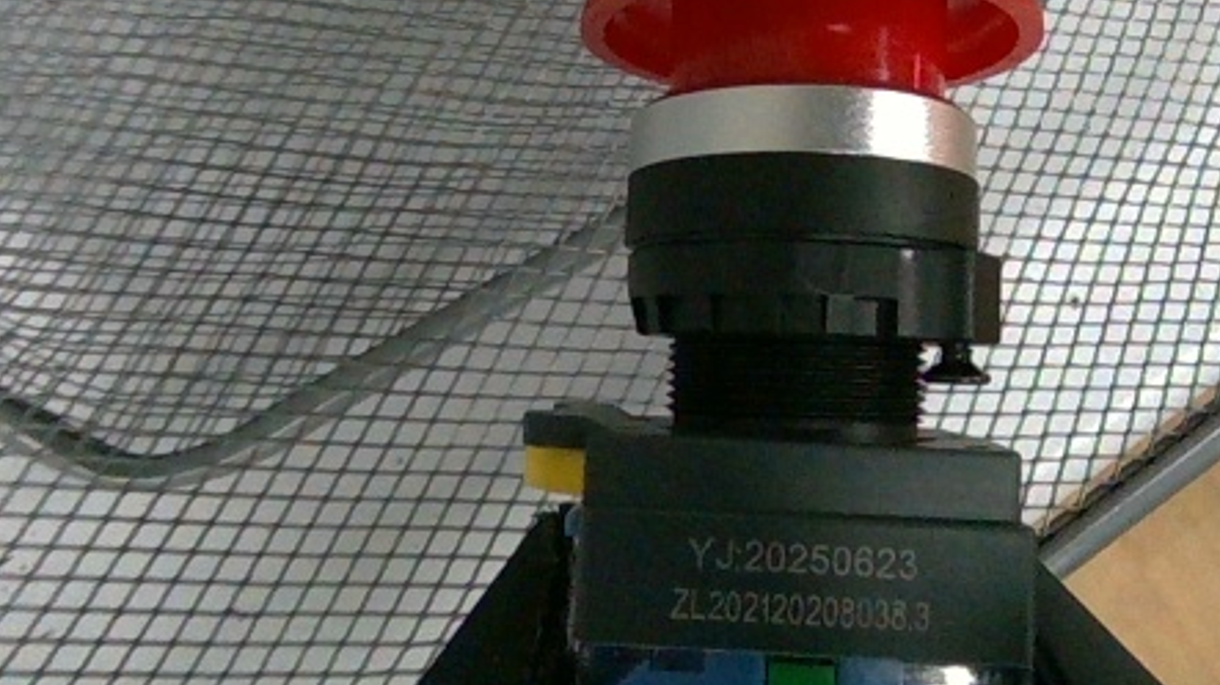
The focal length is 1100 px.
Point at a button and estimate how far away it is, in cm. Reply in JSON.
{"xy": [811, 26], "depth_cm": 8.0}
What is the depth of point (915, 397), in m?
0.084
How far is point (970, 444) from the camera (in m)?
0.078
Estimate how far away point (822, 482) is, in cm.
7.5
